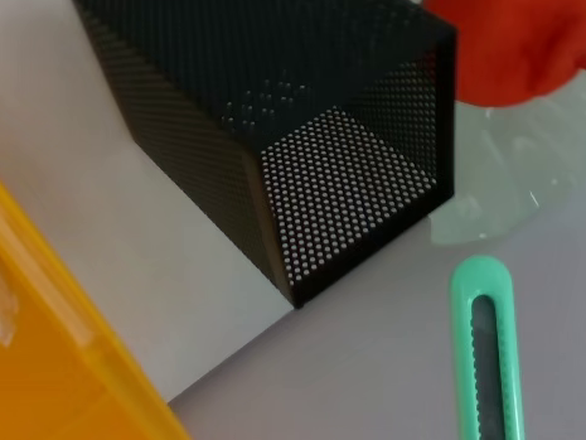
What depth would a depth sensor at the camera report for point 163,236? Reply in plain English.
Point 163,236 sits 0.347 metres from the camera.
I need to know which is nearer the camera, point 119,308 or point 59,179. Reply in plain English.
Checking point 119,308 against point 59,179, the one with less depth is point 59,179.
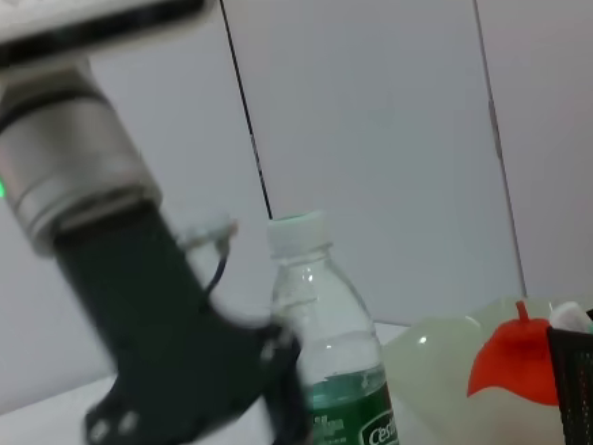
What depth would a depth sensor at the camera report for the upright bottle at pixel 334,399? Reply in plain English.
The upright bottle at pixel 334,399 sits 0.411 metres from the camera.
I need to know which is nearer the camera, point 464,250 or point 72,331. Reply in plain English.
Checking point 464,250 against point 72,331, the one with less depth is point 464,250.
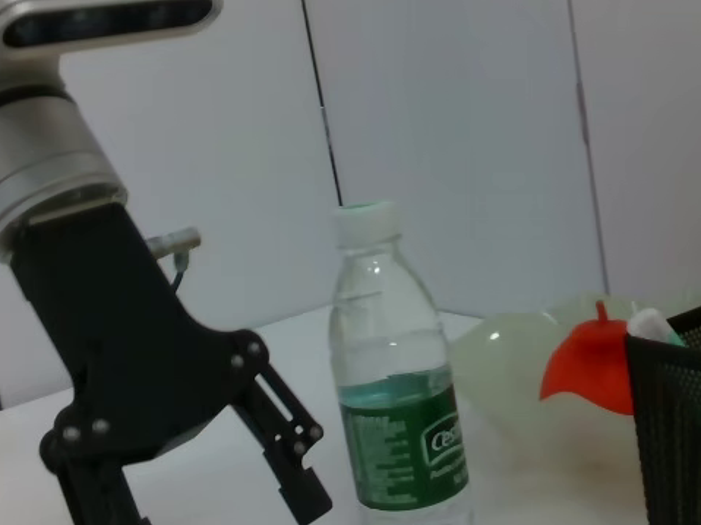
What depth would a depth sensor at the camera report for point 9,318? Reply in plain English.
Point 9,318 sits 0.864 metres from the camera.
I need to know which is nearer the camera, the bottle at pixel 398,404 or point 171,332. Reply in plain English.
Checking the bottle at pixel 398,404 against point 171,332, the one with less depth is point 171,332.
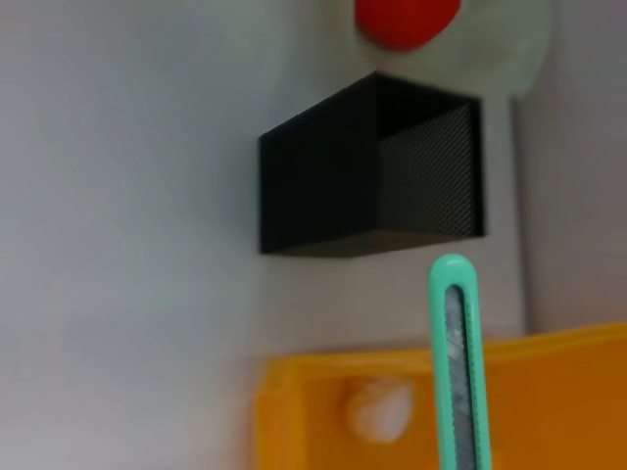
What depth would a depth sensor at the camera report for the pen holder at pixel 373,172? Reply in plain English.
The pen holder at pixel 373,172 sits 0.262 metres from the camera.
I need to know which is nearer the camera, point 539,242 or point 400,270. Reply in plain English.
Checking point 539,242 against point 400,270, the one with less depth is point 400,270.
